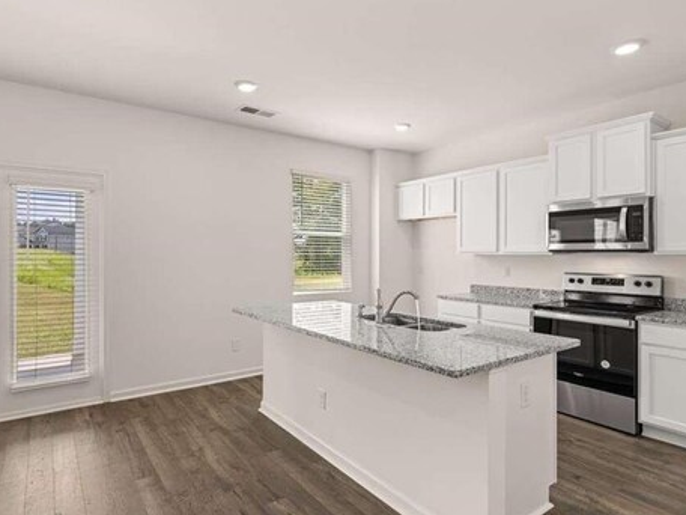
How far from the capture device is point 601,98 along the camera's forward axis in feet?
13.1

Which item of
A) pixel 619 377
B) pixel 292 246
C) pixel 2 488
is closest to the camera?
pixel 2 488

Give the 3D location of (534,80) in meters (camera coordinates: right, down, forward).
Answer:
(1.53, -1.42, 3.58)

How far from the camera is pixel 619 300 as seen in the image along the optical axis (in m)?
3.88

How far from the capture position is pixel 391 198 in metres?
5.90

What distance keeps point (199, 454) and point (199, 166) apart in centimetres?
280

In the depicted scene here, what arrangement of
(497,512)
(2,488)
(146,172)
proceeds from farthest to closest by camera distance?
(146,172) → (2,488) → (497,512)

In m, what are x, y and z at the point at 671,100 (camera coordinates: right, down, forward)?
(2.70, -1.30, 3.73)

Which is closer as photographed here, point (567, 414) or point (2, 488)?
point (2, 488)

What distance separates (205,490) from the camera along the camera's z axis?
248 cm

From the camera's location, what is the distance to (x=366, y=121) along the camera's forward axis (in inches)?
180

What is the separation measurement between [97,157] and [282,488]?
3.24 meters

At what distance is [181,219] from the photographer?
14.2 ft

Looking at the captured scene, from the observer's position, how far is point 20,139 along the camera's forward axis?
3.49 meters

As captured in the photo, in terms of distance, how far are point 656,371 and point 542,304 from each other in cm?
95

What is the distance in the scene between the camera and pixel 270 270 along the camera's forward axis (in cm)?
493

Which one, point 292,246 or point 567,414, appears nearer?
point 567,414

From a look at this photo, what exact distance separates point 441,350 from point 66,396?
346cm

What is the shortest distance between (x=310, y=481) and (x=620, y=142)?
11.4 feet

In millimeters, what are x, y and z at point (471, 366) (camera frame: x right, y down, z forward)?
(504, 433, 1744)

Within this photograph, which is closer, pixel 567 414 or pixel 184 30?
pixel 184 30

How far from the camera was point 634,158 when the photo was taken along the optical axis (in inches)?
139

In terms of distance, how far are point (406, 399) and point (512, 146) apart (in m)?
3.59
